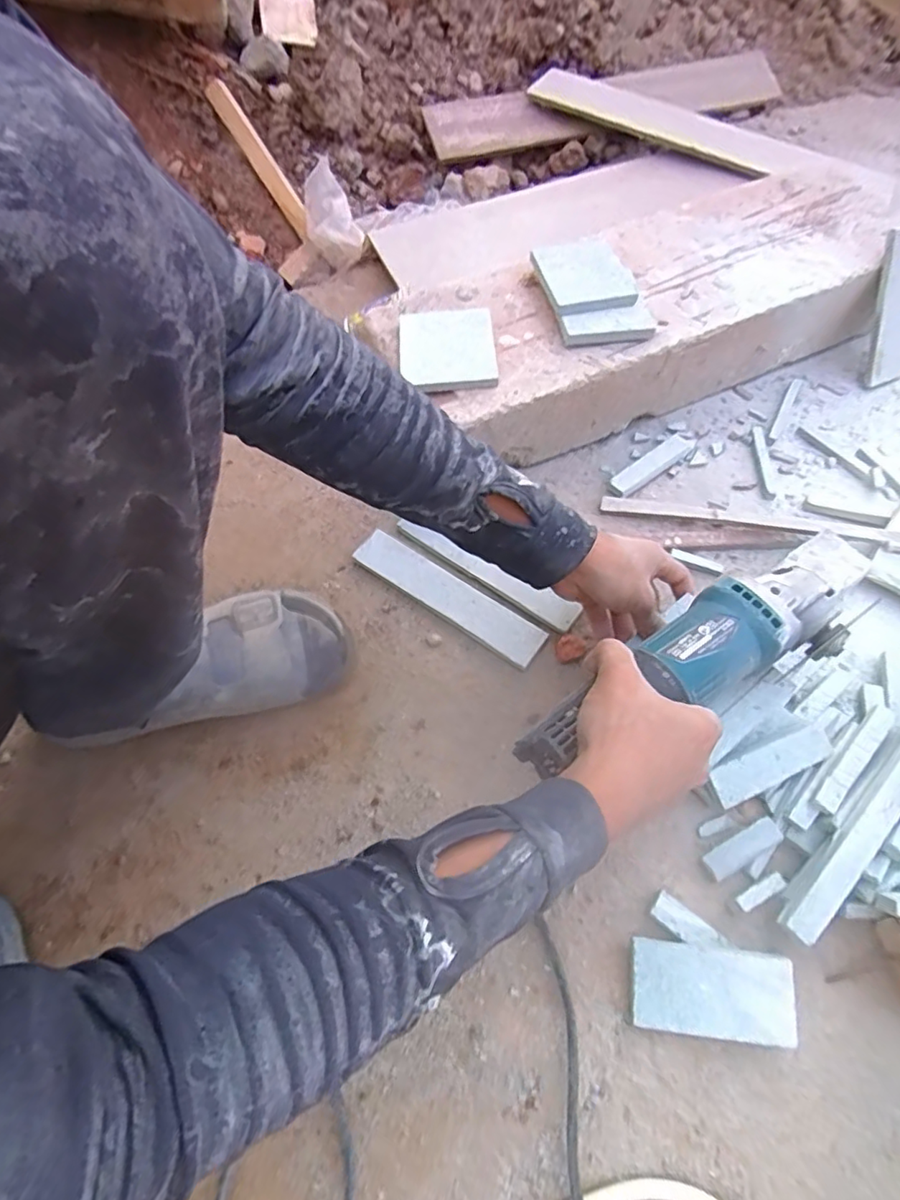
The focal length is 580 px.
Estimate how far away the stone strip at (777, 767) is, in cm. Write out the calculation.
Edges: (713, 793), (828, 737)
True span ≈ 9.7 cm
Span in the image = √((828 - 713)² + (793 - 737)²) = 128 px
Distance = focal length · true span / span in the image = 580 · 9.7 / 128 = 44.0 cm
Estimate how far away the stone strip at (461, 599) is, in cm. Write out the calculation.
Edges: (363, 542), (537, 654)
True span ≈ 19.5 cm
Span in the image = √((537 - 363)² + (654 - 542)²) = 207 px
Distance = focal length · true span / span in the image = 580 · 19.5 / 207 = 54.6 cm
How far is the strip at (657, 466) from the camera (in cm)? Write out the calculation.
Edges: (613, 494), (692, 438)
True span ≈ 10.1 cm
Span in the image = √((692 - 613)² + (494 - 438)²) = 97 px
Distance = focal length · true span / span in the image = 580 · 10.1 / 97 = 60.4 cm
